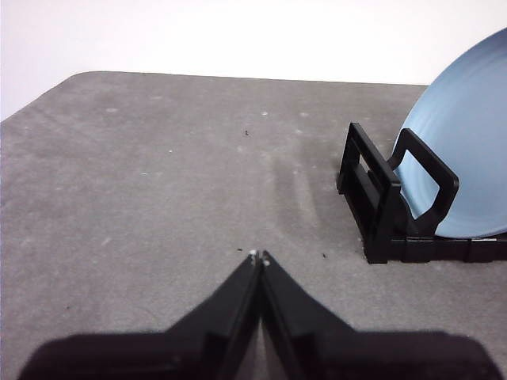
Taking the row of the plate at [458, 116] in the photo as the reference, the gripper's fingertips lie below it.
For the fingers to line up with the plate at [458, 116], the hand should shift 19.9 centimeters to the right.
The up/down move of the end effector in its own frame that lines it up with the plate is 1.4 centimeters up.
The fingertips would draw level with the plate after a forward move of 25.0 centimeters.
